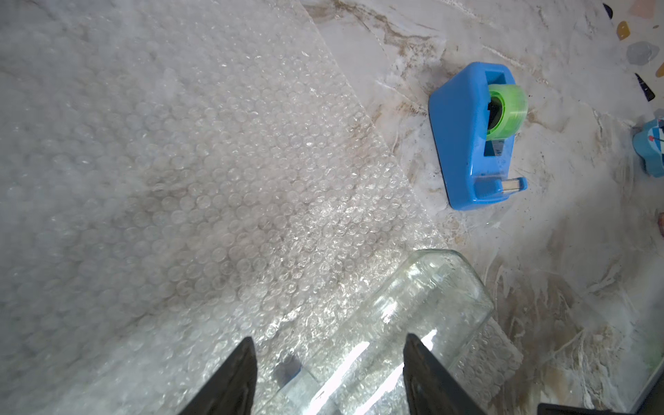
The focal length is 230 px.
Compared with point 245,376, point 497,344 is farther from the lens by 14.5 centimetres.
Between point 430,35 and point 574,158, the greater distance from the camera belongs to point 574,158.
From where the picture was taken, point 64,393 is about 13.5 centimetres away.
The camera depth at point 89,53 is 16.3 centimetres.
Point 312,352 has a depth from the camera of 17.7 centimetres.
Point 574,158 and point 89,53 sit about 50.8 centimetres from each other.
